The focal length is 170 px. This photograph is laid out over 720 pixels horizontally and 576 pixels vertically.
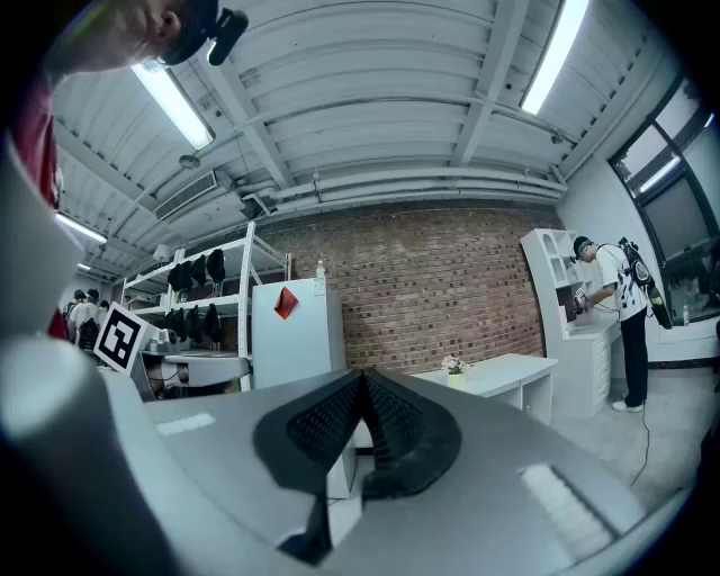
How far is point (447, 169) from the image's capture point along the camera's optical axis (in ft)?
4.301

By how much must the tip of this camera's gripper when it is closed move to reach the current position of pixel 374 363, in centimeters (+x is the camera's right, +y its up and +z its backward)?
(10.8, -62.5, -129.6)

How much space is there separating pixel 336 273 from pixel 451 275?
3.658 ft

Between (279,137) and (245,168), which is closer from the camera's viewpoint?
(279,137)

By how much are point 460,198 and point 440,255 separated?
85.8 centimetres

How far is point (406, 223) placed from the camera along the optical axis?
1704 millimetres

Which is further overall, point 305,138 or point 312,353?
point 305,138

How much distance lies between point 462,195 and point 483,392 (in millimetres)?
2002

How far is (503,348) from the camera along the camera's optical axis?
1.293 meters

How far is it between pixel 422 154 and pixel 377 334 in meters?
1.931

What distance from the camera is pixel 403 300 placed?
1.515 metres

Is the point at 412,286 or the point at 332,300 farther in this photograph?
the point at 412,286

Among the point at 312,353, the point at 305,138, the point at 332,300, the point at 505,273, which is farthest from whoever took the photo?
the point at 505,273

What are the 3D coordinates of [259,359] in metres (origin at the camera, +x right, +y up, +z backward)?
(-0.630, -0.447, -0.896)

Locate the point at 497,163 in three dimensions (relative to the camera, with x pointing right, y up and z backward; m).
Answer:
(1.661, 1.509, -1.474)

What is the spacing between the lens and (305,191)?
56.68 inches

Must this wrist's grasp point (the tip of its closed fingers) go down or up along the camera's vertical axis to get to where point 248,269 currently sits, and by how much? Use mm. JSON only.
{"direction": "up", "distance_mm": 167}

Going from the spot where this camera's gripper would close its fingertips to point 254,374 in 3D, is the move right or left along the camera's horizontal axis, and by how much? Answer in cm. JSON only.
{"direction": "left", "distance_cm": 66.0}

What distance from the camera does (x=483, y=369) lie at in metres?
1.070

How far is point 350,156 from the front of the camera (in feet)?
5.001

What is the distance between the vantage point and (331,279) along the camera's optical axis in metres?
1.632

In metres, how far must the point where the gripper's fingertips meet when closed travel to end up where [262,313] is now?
1.055

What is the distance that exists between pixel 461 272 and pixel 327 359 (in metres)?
1.427

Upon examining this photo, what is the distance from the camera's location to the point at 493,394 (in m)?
0.728

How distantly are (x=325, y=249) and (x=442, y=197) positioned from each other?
4.838 feet

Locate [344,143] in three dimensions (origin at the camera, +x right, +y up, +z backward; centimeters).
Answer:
(-17.3, 139.6, -136.3)

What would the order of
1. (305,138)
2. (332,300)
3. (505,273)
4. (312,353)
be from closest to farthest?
(312,353), (332,300), (305,138), (505,273)
